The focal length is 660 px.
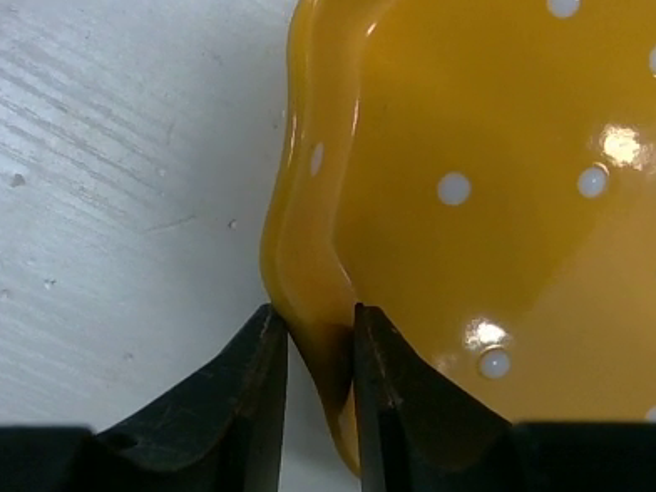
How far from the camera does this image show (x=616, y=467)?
3.3 centimetres

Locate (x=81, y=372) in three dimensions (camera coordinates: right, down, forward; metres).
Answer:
(-0.060, 0.030, 0.159)

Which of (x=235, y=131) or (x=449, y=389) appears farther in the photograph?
(x=235, y=131)

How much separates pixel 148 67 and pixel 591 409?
0.437 ft

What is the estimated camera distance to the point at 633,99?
0.144m

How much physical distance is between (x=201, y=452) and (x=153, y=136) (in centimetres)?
9.2

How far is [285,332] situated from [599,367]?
8.3 centimetres

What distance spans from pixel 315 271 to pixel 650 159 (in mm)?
79

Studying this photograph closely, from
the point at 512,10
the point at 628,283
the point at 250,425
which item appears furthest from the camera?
the point at 628,283

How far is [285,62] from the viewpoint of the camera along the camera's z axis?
0.465 ft

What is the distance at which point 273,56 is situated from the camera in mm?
141

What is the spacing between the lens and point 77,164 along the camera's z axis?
0.144m

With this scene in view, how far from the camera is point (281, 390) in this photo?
121 millimetres

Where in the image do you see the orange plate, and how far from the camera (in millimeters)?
(594,79), 142 millimeters

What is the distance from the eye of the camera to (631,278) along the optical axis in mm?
156

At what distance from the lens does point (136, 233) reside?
5.90 inches

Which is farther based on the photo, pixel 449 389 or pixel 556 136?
pixel 556 136

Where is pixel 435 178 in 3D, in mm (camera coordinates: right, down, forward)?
(24, -15, 145)
